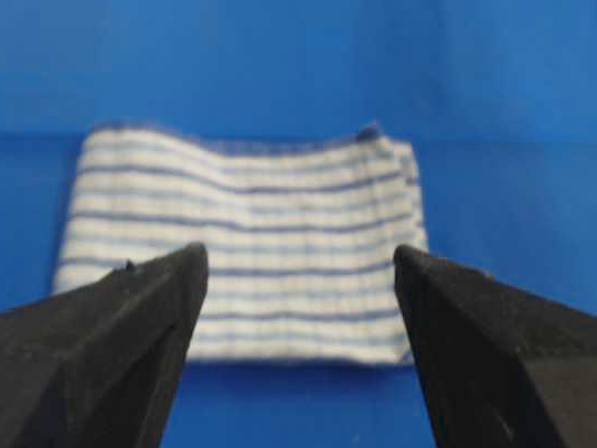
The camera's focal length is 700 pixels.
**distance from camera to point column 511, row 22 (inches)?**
About 19.0 in from the camera.

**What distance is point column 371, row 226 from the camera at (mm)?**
That's 369 mm.

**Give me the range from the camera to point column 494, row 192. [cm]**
About 39.5 cm.

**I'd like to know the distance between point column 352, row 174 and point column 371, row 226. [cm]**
Roughly 3.5 cm.

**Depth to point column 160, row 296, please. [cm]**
Somewhere near 12.8 cm.

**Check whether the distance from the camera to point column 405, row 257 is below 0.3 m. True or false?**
true

